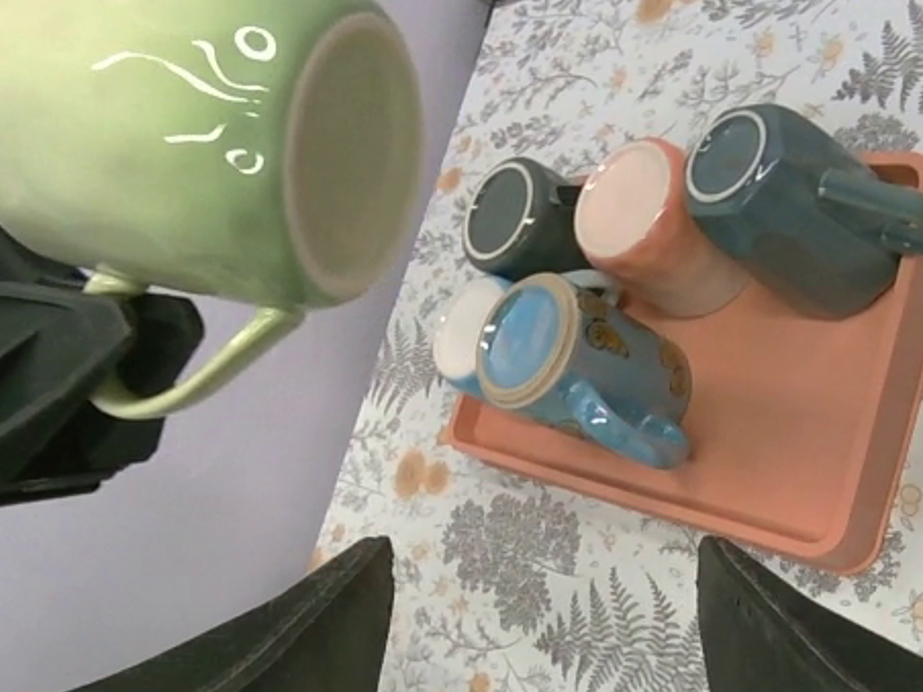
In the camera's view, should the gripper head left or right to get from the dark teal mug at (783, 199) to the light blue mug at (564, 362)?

Left.

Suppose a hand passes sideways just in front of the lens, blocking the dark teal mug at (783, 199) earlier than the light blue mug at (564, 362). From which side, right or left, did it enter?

Right.

